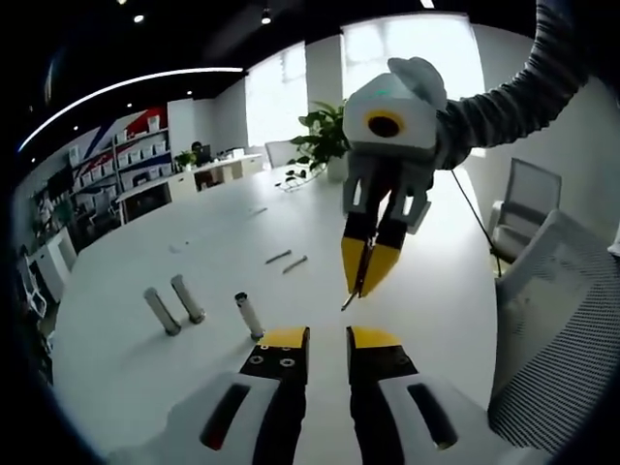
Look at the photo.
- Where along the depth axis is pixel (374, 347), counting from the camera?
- 8.3 centimeters.
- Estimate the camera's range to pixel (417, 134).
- 12.6 centimeters.
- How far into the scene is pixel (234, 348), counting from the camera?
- 19.0 centimeters.
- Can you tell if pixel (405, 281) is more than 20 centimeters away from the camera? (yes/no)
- Yes.
